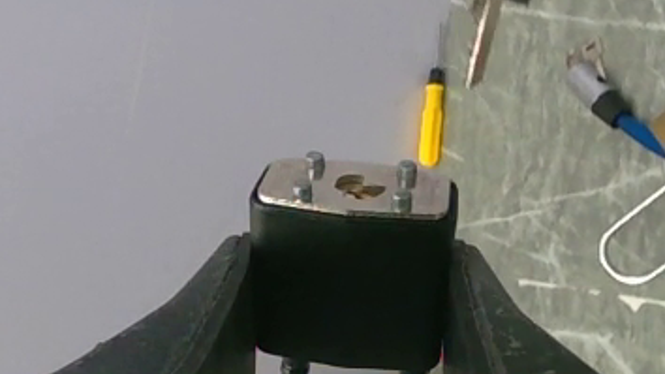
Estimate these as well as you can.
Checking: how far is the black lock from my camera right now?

It's 12.8 cm away.

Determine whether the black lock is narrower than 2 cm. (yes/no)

No.

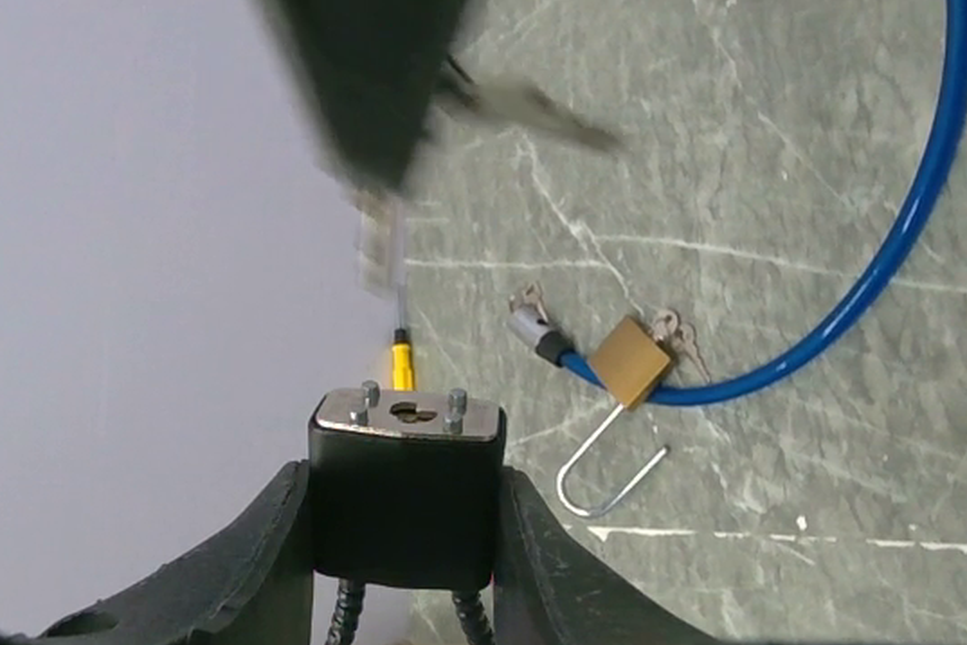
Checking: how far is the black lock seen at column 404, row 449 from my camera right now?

It's 12.9 cm away.

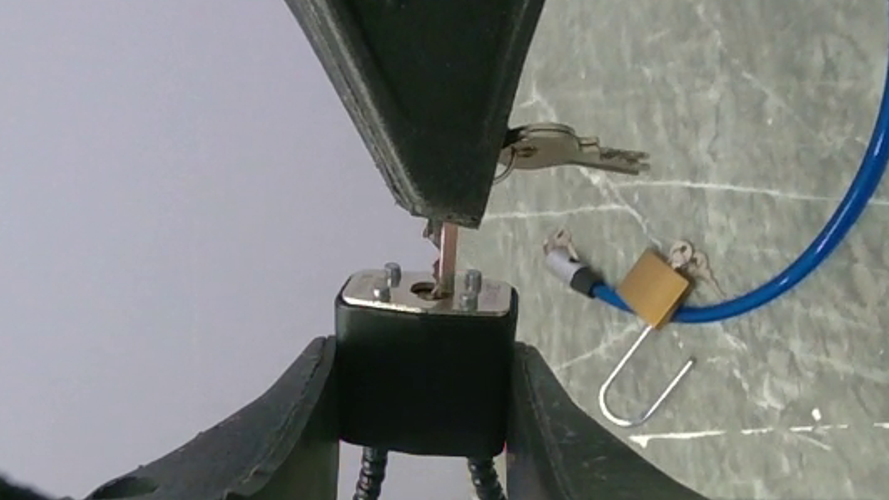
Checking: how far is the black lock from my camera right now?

It's 13.1 cm away.

